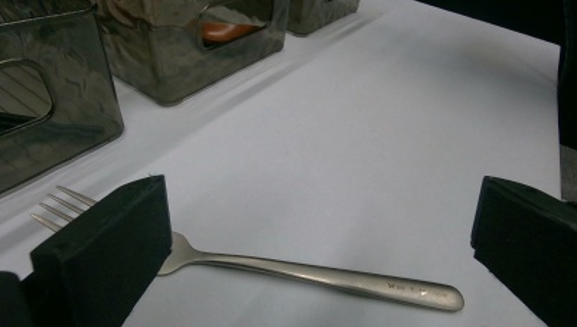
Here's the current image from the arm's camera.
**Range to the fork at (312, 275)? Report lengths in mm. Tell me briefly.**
Close to 148 millimetres.

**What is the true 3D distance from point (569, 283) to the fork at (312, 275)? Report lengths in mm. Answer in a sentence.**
The distance is about 103 millimetres.

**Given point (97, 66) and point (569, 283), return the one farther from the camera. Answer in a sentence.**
Point (97, 66) is farther.

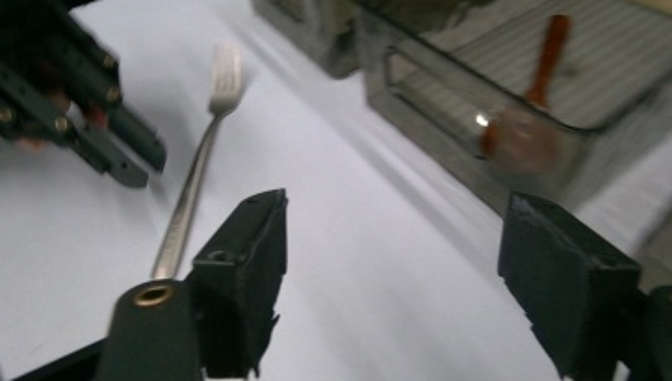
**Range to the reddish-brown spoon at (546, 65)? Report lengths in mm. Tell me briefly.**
Close to 268 millimetres.

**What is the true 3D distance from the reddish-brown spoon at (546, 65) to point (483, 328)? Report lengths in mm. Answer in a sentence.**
The distance is about 189 millimetres.

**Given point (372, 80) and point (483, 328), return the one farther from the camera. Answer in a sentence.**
Point (372, 80) is farther.

